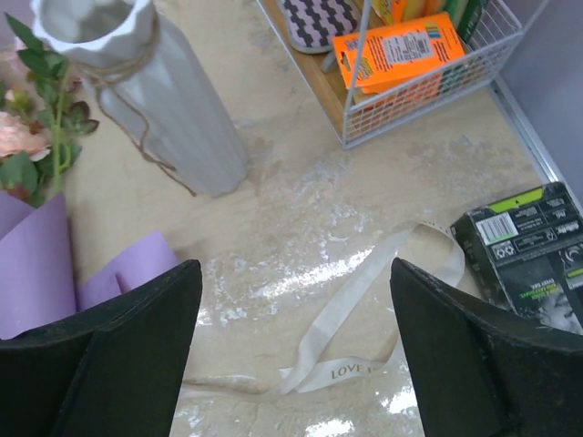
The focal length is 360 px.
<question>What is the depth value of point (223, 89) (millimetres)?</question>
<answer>The depth is 460 mm.</answer>
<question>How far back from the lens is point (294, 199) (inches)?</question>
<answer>16.3 in from the camera.</answer>
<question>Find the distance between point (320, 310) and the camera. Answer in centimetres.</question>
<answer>I'd estimate 38.0 cm.</answer>
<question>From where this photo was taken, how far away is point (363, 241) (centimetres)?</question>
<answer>39.4 cm or so.</answer>
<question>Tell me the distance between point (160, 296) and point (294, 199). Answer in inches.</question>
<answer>Just about 12.4 in.</answer>
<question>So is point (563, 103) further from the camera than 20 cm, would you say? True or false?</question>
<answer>True</answer>
